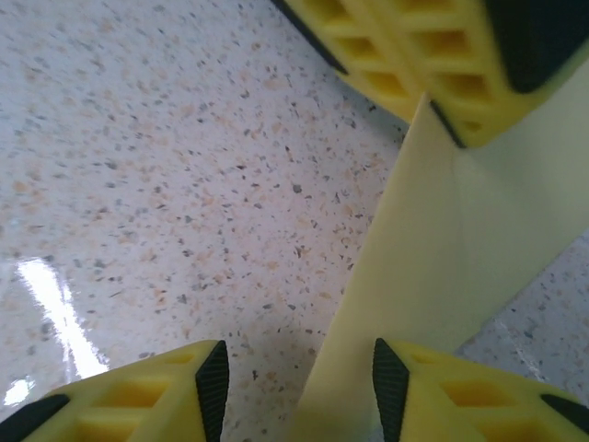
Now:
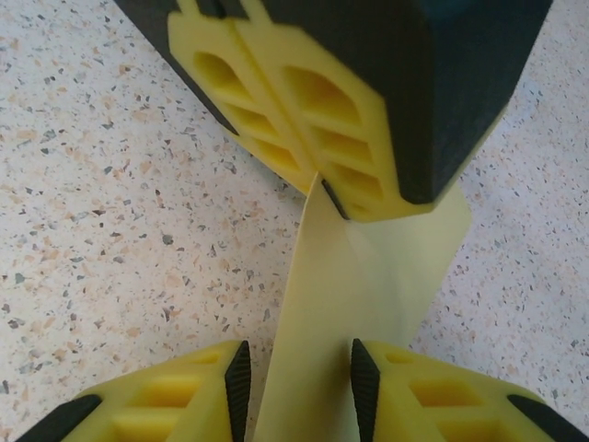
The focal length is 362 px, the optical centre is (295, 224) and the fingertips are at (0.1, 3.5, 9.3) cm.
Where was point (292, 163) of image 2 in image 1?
[399, 90]
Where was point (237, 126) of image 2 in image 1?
[347, 64]
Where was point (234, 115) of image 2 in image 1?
[343, 50]
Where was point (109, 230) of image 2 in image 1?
[250, 181]
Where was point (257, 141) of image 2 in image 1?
[365, 74]
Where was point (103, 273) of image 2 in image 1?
[247, 216]
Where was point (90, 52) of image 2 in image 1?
[229, 36]
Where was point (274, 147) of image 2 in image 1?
[381, 76]
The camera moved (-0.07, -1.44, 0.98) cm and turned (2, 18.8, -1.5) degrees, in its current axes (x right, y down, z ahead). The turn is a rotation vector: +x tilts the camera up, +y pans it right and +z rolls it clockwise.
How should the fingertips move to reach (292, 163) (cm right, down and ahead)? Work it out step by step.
In image 1: (399, 90)
Lens distortion: small
Corrected for the turn = (399, 90) rotated by (-2, -18.8, 1.5) degrees = (280, 110)
Disparity in y = 110 − 163 = -53 px
Pixels from centre = 110 − 224 = -114 px
Depth = (focal length × move down − pixels from centre × move ahead) ÷ disparity = (362 × (-1.44) − (-114) × 0.98) ÷ (-53) = (-521.28 − (-111.72)) ÷ (-53) = -409.56 ÷ (-53) = 7.7 cm
Right of the camera = (x − centre x) × depth ÷ focal length = (292 − 295) × 7.7 ÷ 362 = -0.1 cm
Down from the camera = (y − centre y) × depth ÷ focal length = (163 − 224) × 7.7 ÷ 362 = -1.3 cm
From the fingertips = (right, down, depth) − fingertips = (-0.1, -1.3, 7.7) − (0.1, 3.5, 9.3) = (-0.2, -4.8, -1.6) cm
Is that point where the fingertips would close? no
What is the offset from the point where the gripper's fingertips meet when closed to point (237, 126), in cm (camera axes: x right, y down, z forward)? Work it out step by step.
In image 1: (347, 64)
Lens distortion: small
Corrected for the turn = (347, 64) rotated by (-2, -18.8, 1.5) degrees = (231, 78)
Disparity in y = 78 − 126 = -48 px
Pixels from centre = 78 − 224 = -146 px
Depth = (focal length × move down − pixels from centre × move ahead) ÷ disparity = (362 × (-1.44) − (-146) × 0.98) ÷ (-48) = (-521.28 − (-143.08)) ÷ (-48) = -378.2 ÷ (-48) = 7.9 cm
Right of the camera = (x − centre x) × depth ÷ focal length = (237 − 295) × 7.9 ÷ 362 = -1.3 cm
Down from the camera = (y − centre y) × depth ÷ focal length = (126 − 224) × 7.9 ÷ 362 = -2.1 cm
From the fingertips = (right, down, depth) − fingertips = (-1.3, -2.1, 7.9) − (0.1, 3.5, 9.3) = (-1.4, -5.6, -1.4) cm
Is that point where the fingertips would close? no
